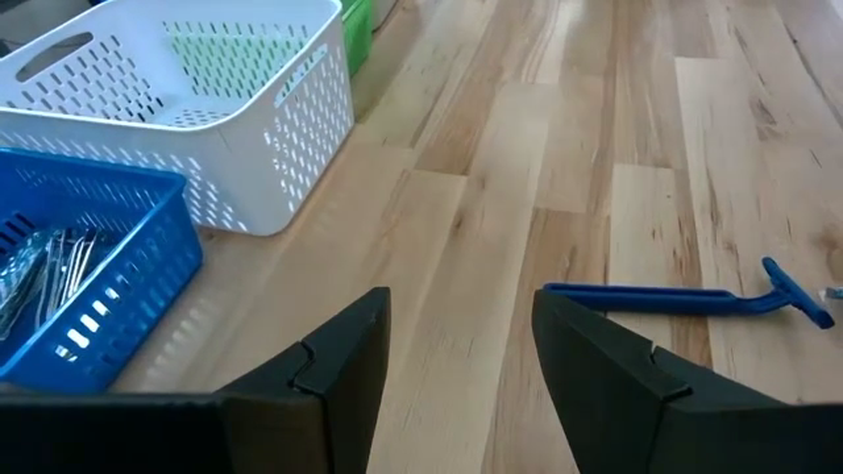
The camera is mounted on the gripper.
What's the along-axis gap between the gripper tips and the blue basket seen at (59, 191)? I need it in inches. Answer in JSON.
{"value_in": 6.0}
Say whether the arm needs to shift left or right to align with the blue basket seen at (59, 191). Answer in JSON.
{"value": "left"}
